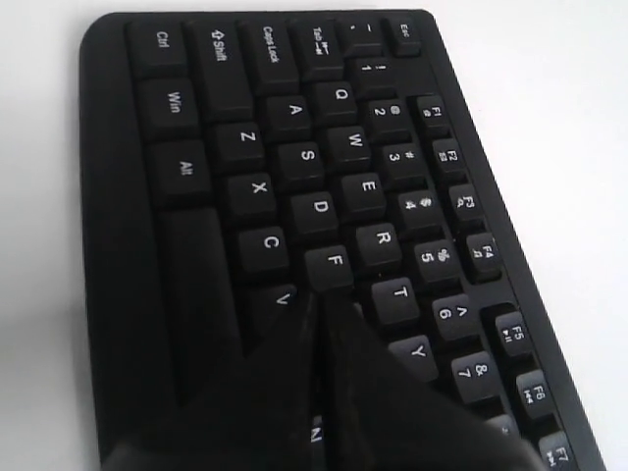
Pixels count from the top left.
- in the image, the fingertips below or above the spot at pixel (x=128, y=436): above
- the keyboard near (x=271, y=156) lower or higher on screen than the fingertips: higher
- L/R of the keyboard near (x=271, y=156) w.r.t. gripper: left
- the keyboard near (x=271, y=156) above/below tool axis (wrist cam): 4 centimetres up
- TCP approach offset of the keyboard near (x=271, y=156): 6 centimetres
